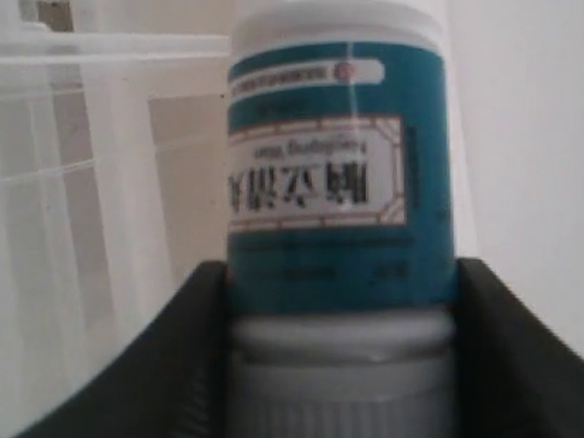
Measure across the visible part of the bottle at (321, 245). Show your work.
Actual size ≈ 3.5 cm
Edge pixels: (228, 245), (452, 245)
Size in the image = 452 - 228 = 224 px
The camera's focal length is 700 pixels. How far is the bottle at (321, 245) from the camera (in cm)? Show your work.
Depth = focal length · actual size / size in the image = 700 · 3.5 / 224 = 10.9 cm
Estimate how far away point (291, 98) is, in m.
0.104
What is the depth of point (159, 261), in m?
0.230
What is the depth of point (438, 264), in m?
0.105
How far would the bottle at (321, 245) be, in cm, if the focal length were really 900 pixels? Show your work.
Depth = focal length · actual size / size in the image = 900 · 3.5 / 224 = 14.1 cm
